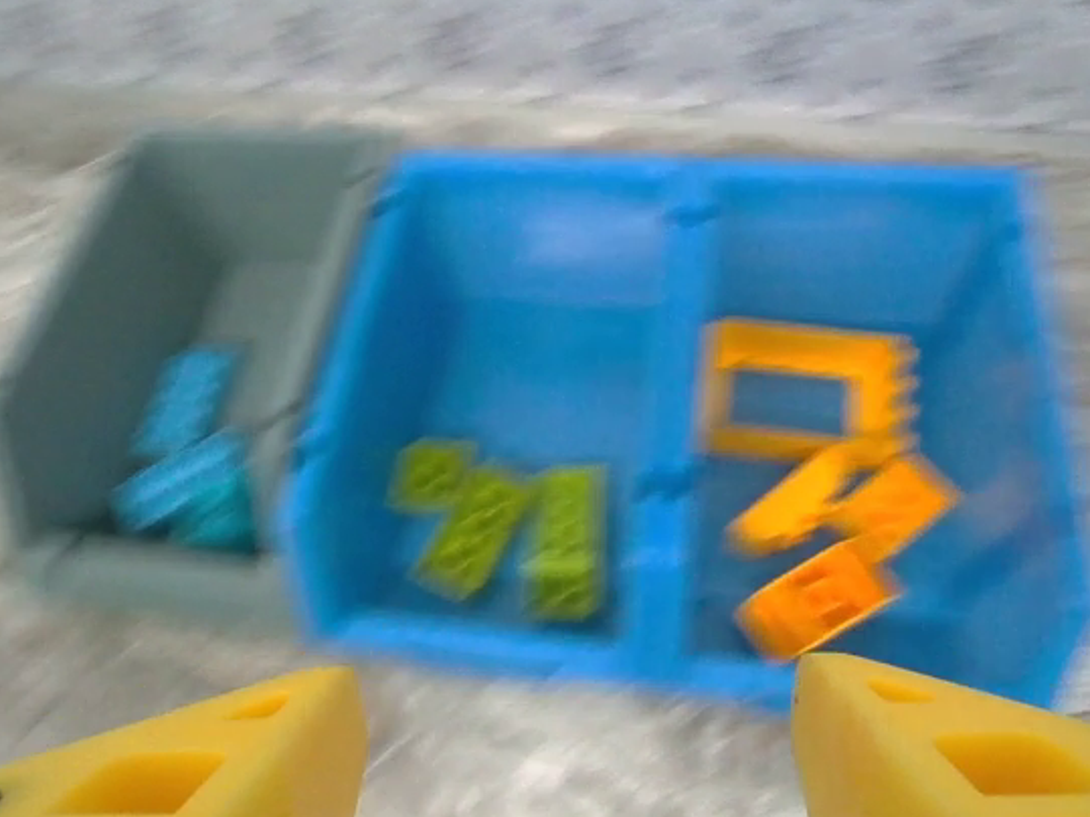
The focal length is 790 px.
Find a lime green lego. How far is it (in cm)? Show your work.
Location: (458, 563)
Edges: (448, 518), (505, 550)
Span in the image = sqrt((505 - 448)^2 + (550 - 518)^2) = 65 px
Physical span: about 3.4 cm
Depth = focal length * physical span / span in the image = 790 * 3.4 / 65 = 41.3 cm
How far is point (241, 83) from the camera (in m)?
0.627
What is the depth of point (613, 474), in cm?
42.3
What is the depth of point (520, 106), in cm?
58.7
